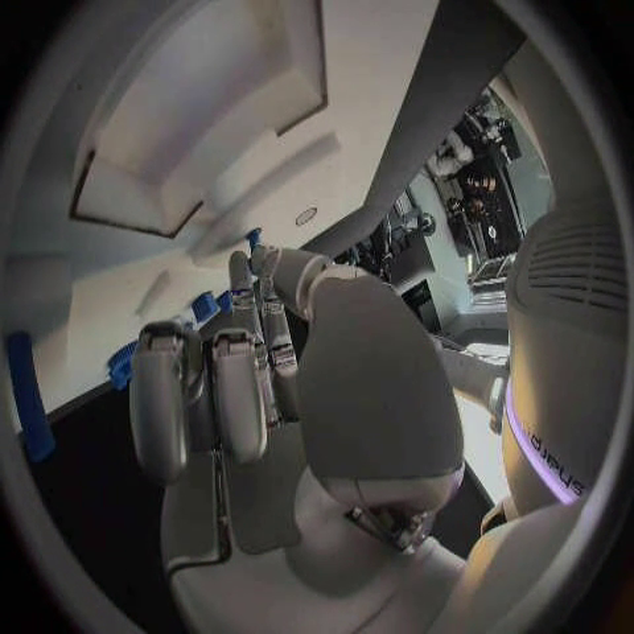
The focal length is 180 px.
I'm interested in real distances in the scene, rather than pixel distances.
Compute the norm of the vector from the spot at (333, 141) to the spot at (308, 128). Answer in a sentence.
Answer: The distance of the spot at (333, 141) from the spot at (308, 128) is about 2.4cm.
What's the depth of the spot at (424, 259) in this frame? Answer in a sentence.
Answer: The range from the camera to the spot at (424, 259) is 131.0cm.
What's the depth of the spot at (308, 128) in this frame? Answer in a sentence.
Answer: The camera is separated from the spot at (308, 128) by 6.7cm.
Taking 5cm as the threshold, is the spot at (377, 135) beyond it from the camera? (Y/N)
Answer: Y
